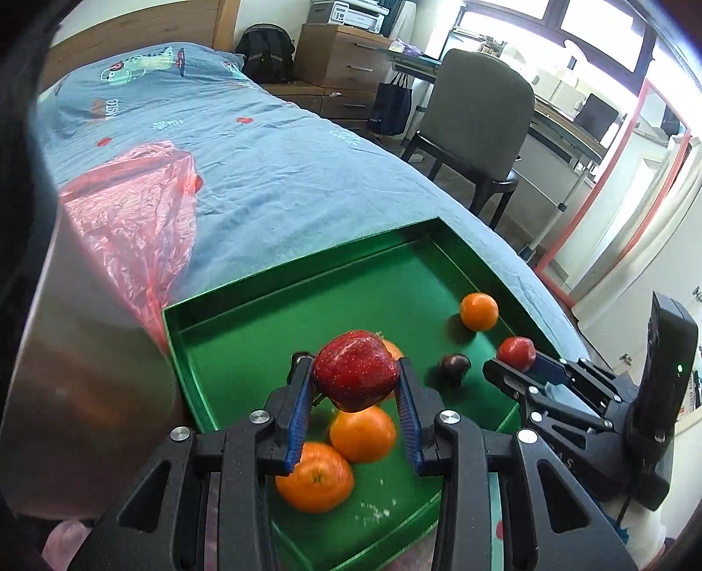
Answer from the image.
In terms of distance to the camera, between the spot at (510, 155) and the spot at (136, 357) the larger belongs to the spot at (510, 155).
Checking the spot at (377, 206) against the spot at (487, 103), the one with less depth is the spot at (377, 206).
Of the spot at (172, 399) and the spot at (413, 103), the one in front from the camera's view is the spot at (172, 399).
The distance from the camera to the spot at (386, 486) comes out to 15.5 cm.
